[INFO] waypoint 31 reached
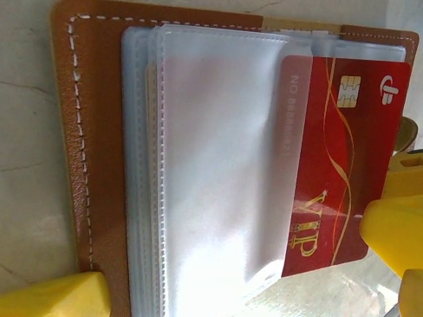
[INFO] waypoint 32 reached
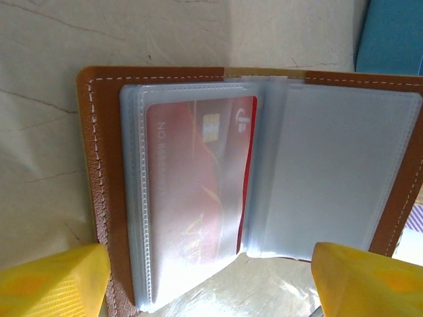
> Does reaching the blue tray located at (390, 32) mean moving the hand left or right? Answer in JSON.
{"answer": "right"}
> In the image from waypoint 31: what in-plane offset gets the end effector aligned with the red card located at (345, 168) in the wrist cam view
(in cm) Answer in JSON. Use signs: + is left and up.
{"left_cm": -3.5, "up_cm": 1.4}
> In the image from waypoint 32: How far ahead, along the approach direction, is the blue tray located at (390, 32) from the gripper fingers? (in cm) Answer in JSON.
{"answer_cm": 13.3}
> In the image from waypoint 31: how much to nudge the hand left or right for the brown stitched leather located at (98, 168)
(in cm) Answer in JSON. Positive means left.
{"left_cm": 3.6}
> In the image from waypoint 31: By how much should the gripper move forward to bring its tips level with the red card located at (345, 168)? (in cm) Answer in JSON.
{"answer_cm": 4.4}
